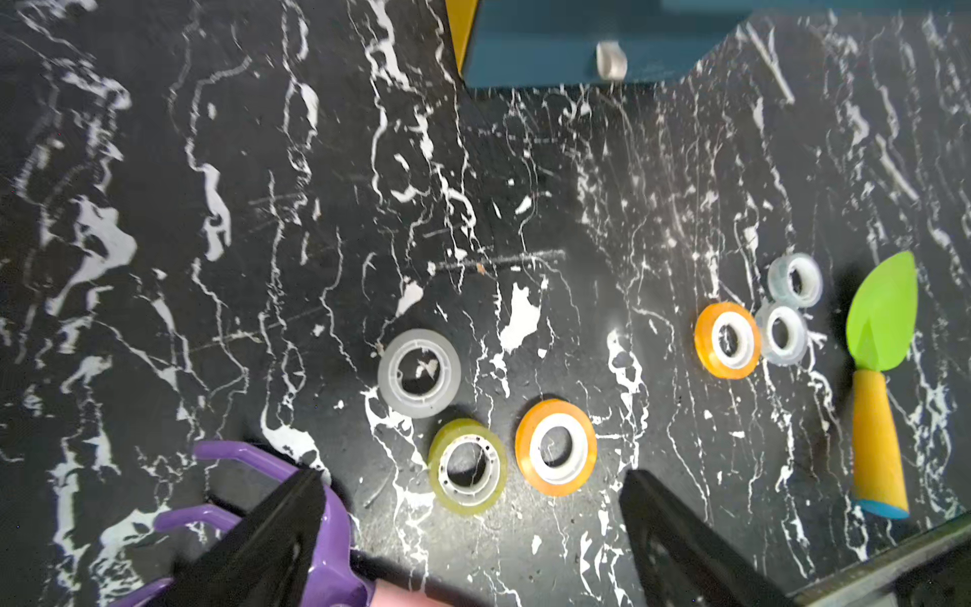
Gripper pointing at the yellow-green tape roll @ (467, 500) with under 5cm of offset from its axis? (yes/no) No
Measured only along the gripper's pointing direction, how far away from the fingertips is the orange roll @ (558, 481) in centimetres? About 7.8cm
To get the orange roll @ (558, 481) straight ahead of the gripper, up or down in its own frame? Down
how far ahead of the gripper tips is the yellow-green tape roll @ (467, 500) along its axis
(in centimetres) About 6.0cm
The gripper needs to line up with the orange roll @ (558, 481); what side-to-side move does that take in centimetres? Right: 5.2cm
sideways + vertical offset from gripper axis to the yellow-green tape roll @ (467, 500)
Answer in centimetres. Left: 0.5cm; down: 9.5cm
